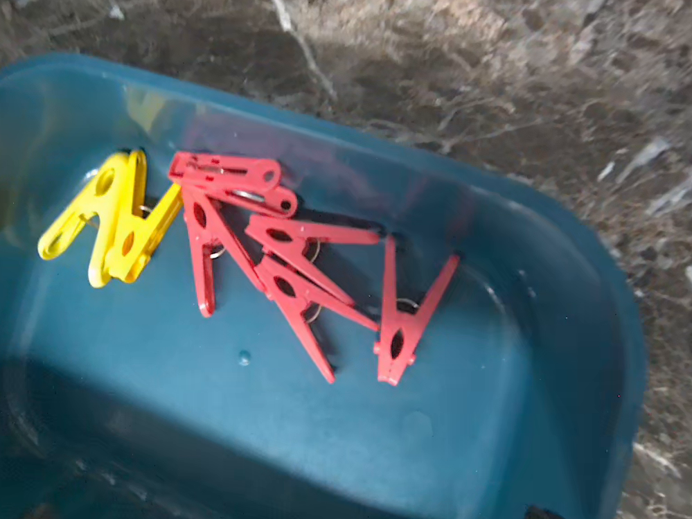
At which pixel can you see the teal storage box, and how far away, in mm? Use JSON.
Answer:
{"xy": [199, 447], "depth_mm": 207}

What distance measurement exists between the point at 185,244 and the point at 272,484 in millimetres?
110

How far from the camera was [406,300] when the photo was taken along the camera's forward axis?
0.673 ft

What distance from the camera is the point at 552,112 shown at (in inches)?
8.42

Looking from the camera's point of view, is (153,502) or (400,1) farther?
(400,1)

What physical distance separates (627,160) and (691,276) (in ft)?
0.16

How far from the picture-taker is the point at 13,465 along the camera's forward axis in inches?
7.43

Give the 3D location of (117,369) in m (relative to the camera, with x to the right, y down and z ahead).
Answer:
(-0.112, 0.050, 0.214)

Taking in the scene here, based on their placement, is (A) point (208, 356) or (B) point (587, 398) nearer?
(B) point (587, 398)

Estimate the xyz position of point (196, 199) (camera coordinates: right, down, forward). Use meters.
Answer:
(-0.069, -0.025, 0.206)

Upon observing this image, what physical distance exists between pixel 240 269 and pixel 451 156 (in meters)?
0.11

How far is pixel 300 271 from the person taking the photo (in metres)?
0.20

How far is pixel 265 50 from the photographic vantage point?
8.97 inches

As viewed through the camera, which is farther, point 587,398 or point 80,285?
point 80,285

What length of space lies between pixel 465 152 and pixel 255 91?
0.10 m

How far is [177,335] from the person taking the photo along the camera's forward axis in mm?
214

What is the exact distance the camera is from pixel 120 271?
0.20 meters

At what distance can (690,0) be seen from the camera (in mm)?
213
